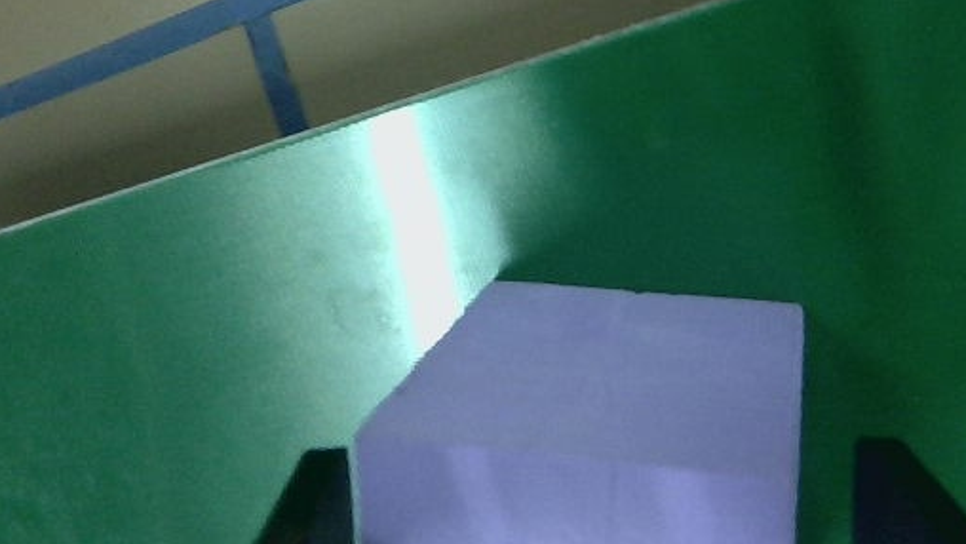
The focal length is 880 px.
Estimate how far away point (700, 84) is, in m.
0.16
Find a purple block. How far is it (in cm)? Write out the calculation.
Pixel: (590, 447)
Opposite edges: (356, 444), (797, 444)
Size in the image = 797 − 356 = 441 px
Actual size ≈ 6.6 cm
Distance = focal length × actual size ÷ size in the image = 880 × 6.6 ÷ 441 = 13.2 cm
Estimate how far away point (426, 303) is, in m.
0.18
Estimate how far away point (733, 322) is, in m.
0.16
